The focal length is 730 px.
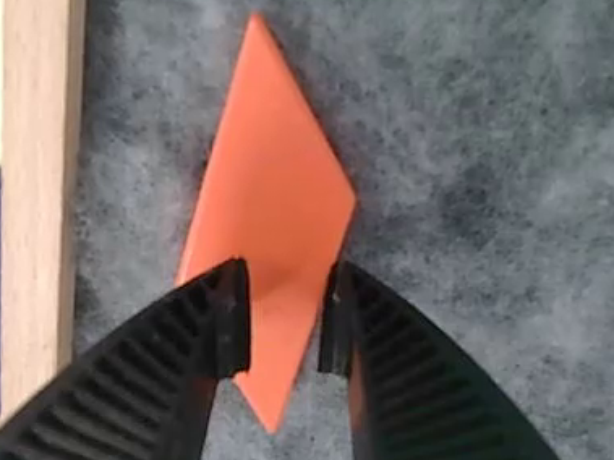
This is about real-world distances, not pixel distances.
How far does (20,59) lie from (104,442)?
0.202ft

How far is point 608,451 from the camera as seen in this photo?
0.515ft

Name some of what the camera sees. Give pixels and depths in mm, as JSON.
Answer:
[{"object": "tray wall", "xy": [39, 104], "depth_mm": 117}, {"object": "orange parallelogram", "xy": [274, 187], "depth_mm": 126}]

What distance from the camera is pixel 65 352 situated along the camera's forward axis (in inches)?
5.49

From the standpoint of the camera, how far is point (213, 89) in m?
0.126

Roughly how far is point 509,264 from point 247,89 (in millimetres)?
59

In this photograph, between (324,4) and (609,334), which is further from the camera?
(609,334)

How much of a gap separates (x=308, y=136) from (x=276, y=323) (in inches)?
1.43

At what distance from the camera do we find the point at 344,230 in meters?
0.129

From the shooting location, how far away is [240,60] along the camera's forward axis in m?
0.118

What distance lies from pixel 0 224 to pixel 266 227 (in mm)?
47

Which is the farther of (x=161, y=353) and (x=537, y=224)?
(x=537, y=224)

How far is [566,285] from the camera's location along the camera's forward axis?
141 mm

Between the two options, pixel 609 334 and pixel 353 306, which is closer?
pixel 353 306

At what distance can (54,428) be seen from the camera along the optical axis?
0.090 m

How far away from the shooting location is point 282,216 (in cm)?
12.8

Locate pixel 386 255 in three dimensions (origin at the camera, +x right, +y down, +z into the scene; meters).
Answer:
(0.015, 0.005, 0.139)

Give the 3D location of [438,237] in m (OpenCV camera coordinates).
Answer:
(0.024, 0.001, 0.137)
